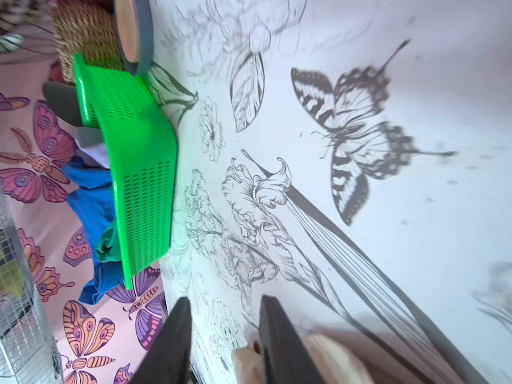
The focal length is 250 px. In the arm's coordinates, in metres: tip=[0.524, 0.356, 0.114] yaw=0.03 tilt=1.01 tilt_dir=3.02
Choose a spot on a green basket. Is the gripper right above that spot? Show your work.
Green basket: pixel (118, 107)
Spot straight below the gripper: (370, 233)
Error right in the picture ≈ -0.302 m
Error up in the picture ≈ 0.039 m
Picture right, in the arm's axes = (cos(yaw), sin(yaw)) = (cos(0.03), sin(0.03)) = (1.000, 0.030)
Picture up, in the arm's axes = (-sin(yaw), cos(yaw)) = (-0.030, 1.000)
Move = error right · picture right + error up · picture up = -0.302 · (1.000, 0.030) + 0.039 · (-0.030, 1.000) = (-0.303, 0.030) m
Target = tip + move = (0.524, 0.356) + (-0.303, 0.030) = (0.221, 0.386) m
Distance to move = √((-0.303)² + 0.030²) = 0.304 m
Lined up (within 0.02 m)? 0.304 ≥ 0.02, so no
